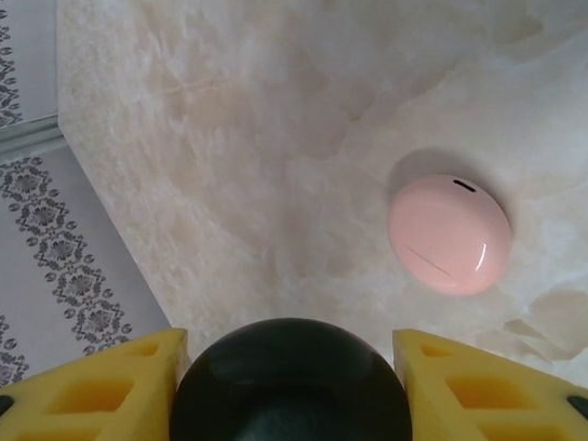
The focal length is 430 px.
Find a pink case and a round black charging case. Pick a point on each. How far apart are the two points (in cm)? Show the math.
Pink case: at (450, 234), depth ≈ 15.8 cm
Round black charging case: at (289, 391), depth ≈ 7.2 cm
Gap across the image ≈ 6.3 cm
Depth gap = 15.8 - 7.2 = 8.6 cm
Total distance = √(gap across the image² + depth gap²) = √(6.3² + 8.6²) = 10.7 cm
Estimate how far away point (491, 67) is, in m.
0.142
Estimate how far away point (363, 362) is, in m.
0.078
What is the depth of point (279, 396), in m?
0.072
